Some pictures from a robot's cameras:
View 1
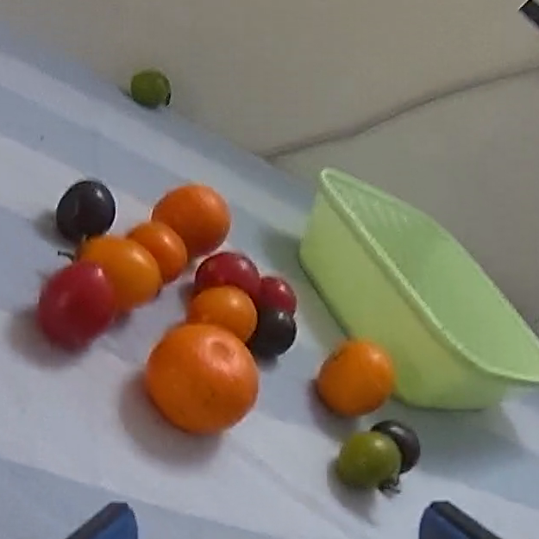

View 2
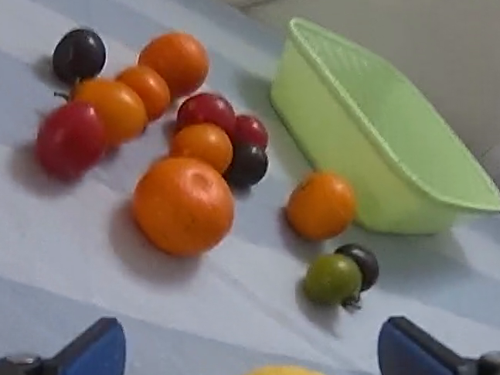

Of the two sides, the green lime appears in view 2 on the right.
